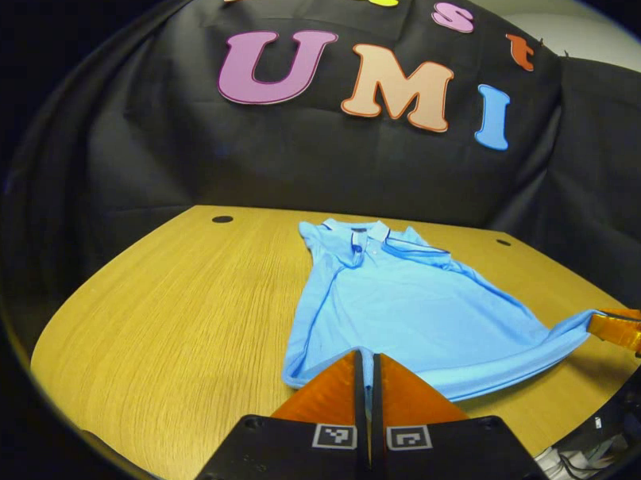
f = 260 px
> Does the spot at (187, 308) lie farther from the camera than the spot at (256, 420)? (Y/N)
Y.
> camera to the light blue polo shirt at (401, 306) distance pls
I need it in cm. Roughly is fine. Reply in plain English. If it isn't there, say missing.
The distance from the camera to the light blue polo shirt at (401, 306) comes out to 30 centimetres.
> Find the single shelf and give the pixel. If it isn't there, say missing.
missing
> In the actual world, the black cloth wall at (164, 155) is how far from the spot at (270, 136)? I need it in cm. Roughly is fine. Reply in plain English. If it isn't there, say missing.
The black cloth wall at (164, 155) and the spot at (270, 136) are 33 centimetres apart.
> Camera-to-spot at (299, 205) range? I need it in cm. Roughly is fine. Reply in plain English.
In this image, the depth of the spot at (299, 205) is roughly 73 centimetres.
